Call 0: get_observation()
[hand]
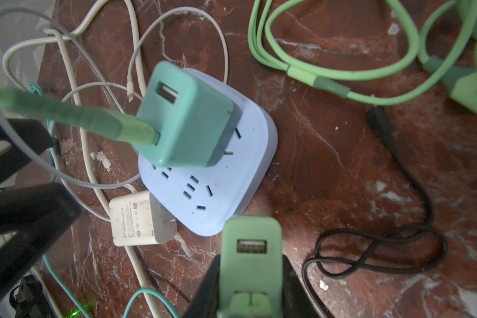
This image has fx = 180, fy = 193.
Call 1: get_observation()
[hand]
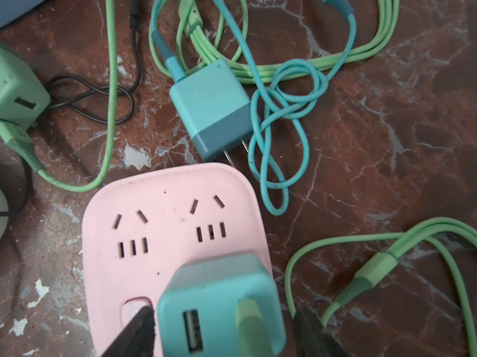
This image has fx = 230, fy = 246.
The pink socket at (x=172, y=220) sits 51 millimetres from the gripper's fingertips.
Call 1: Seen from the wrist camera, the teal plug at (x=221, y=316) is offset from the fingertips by 1 millimetre to the right.
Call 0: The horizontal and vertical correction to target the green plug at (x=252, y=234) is 3 millimetres to the right and 28 millimetres up.
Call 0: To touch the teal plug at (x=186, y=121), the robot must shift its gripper 24 millimetres to the left, 67 millimetres up and 13 millimetres forward.
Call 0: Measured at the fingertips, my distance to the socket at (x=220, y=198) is 41 millimetres.
